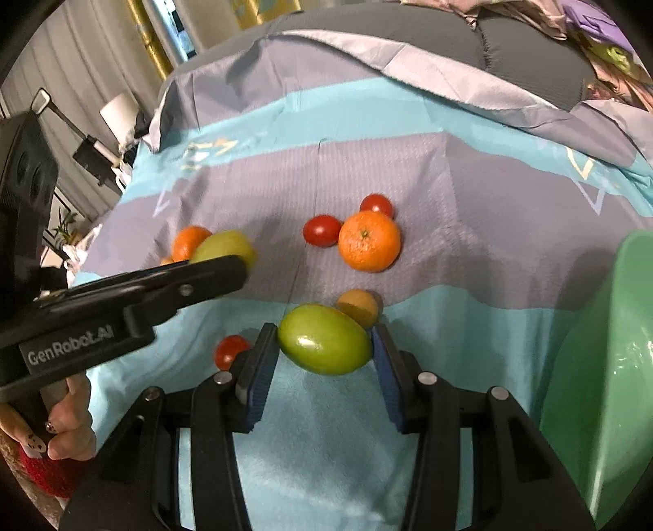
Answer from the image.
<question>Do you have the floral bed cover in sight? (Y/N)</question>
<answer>N</answer>
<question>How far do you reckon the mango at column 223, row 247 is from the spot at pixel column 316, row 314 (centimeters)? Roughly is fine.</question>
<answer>From the mango at column 223, row 247 to the spot at pixel column 316, row 314 it is 6 cm.</answer>
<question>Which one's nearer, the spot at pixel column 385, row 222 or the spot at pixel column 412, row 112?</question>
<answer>In the depth comparison of the spot at pixel column 385, row 222 and the spot at pixel column 412, row 112, the closer one is the spot at pixel column 385, row 222.</answer>
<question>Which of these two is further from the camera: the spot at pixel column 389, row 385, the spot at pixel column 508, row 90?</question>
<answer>Of the two, the spot at pixel column 389, row 385 and the spot at pixel column 508, row 90, the farther is the spot at pixel column 508, row 90.</answer>
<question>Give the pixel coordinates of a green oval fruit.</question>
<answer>column 325, row 344</answer>
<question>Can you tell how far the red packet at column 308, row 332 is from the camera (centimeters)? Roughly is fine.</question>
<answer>I'd need a view that shows the red packet, and this one doesn't.</answer>
